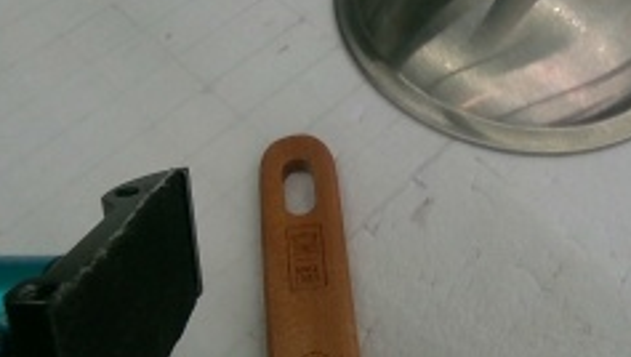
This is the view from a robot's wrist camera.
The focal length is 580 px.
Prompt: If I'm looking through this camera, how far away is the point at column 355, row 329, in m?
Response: 0.160

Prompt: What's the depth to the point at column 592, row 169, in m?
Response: 0.189

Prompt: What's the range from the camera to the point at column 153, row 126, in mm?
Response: 206

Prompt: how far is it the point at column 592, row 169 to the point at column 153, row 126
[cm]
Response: 15.2

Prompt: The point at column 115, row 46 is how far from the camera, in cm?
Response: 22.6

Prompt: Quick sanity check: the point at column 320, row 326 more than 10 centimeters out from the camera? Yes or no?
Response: Yes.

